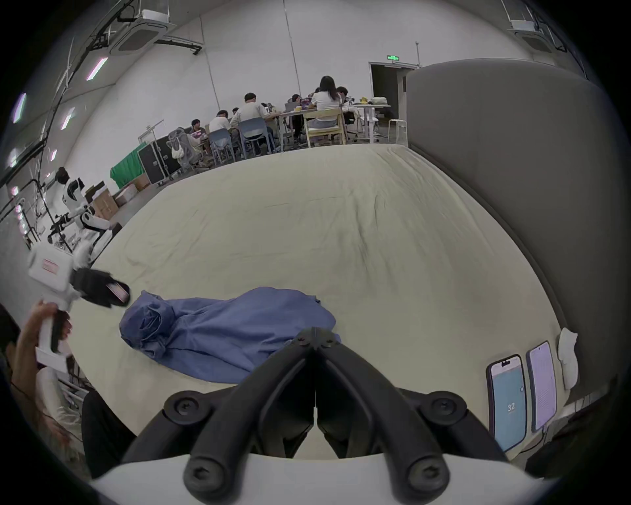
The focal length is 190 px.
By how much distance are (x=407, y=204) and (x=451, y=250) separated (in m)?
0.203

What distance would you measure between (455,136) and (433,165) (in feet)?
0.709

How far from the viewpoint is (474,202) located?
1.543 ft

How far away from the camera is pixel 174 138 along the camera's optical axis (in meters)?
2.476

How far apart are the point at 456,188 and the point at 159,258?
108.1cm

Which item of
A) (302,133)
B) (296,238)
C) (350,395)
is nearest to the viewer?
(350,395)

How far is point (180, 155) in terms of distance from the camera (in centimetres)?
270.8

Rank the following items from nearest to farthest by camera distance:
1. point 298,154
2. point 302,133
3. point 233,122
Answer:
point 298,154 → point 233,122 → point 302,133

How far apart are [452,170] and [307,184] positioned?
0.616 metres

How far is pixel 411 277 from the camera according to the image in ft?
1.041

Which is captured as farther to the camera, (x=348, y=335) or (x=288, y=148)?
(x=288, y=148)

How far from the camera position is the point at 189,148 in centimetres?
276.2

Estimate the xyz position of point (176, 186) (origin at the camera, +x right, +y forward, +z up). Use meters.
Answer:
(-1.077, 1.138, 0.513)

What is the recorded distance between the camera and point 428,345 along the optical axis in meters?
0.224

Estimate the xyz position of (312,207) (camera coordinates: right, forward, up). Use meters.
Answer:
(-0.008, 0.537, 0.132)

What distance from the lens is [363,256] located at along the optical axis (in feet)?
1.226

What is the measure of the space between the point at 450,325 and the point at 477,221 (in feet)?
1.194

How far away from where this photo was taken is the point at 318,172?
2.441 feet

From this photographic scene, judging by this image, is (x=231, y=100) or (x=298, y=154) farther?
(x=231, y=100)

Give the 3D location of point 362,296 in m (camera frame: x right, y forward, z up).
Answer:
(0.080, 0.307, -0.074)

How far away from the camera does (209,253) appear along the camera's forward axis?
0.450 m

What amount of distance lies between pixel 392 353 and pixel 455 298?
158 millimetres

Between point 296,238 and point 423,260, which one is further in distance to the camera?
point 296,238
